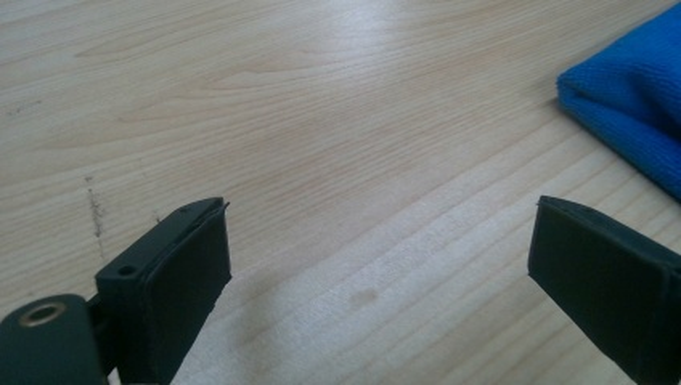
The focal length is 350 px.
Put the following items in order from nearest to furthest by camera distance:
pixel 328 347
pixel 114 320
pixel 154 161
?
pixel 114 320, pixel 328 347, pixel 154 161

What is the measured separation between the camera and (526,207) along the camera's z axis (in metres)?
0.138

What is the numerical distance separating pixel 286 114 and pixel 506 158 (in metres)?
0.099

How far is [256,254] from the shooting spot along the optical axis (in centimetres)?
12.7

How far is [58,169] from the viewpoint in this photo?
143 mm

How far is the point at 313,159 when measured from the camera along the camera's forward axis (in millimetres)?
148

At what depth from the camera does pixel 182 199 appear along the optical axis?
138mm

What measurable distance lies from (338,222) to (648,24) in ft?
0.566

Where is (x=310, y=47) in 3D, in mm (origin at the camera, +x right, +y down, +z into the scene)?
(-16, -77, 184)

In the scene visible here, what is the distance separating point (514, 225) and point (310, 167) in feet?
0.275

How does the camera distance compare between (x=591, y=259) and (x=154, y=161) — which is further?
(x=154, y=161)

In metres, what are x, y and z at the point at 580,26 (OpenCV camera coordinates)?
(0.137, -0.095, 0.197)

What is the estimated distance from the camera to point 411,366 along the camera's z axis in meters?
0.109

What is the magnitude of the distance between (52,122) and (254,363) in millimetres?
141

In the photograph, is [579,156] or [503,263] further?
[579,156]

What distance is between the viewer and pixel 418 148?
0.498 feet

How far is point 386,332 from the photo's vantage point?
11.4 cm

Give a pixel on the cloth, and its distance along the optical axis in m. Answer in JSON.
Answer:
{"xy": [635, 103], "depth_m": 0.143}
